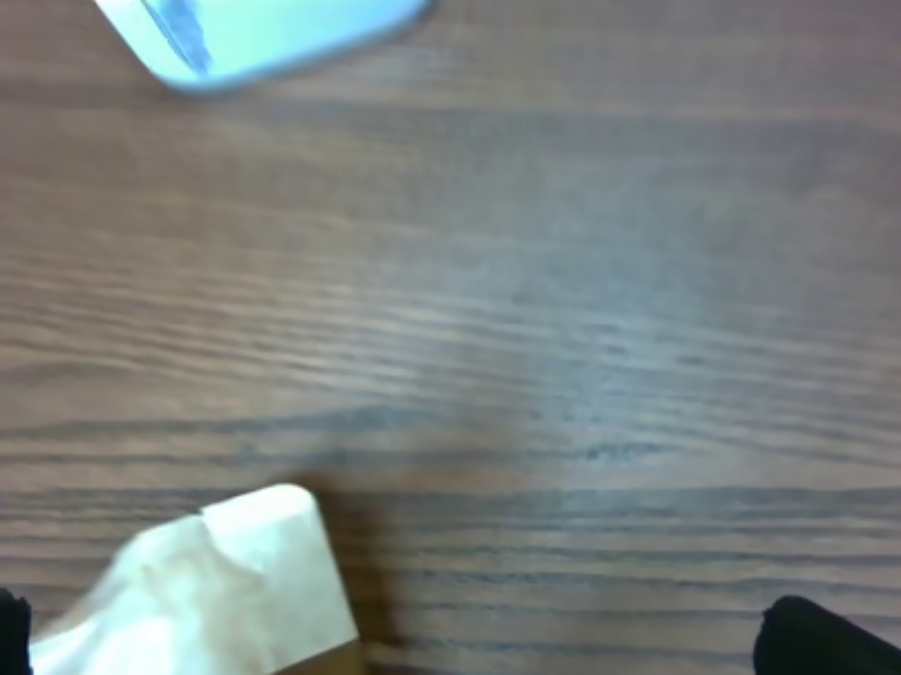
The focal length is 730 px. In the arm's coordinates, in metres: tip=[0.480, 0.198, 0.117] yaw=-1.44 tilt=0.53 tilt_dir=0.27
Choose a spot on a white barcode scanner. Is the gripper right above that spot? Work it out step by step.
White barcode scanner: pixel (222, 25)
Where the gripper would land: (444, 524)
Offset right in the picture ~ -0.063 m
Offset up in the picture ~ 0.141 m
Picture right, in the arm's axes = (cos(yaw), sin(yaw)) = (cos(-1.44), sin(-1.44)) = (0.130, -0.991)
Picture up, in the arm's axes = (-sin(yaw), cos(yaw)) = (0.991, 0.130)
Move = offset right * picture right + offset up * picture up = -0.063 * (0.130, -0.991) + 0.141 * (0.991, 0.130) = (0.132, 0.081) m
New position = tip + move = (0.480, 0.198) + (0.132, 0.081) = (0.612, 0.279) m
Length of the move = sqrt(0.132**2 + 0.081**2) = 0.155 m
Lined up (within 0.02 m)? 0.155 >= 0.02, so no
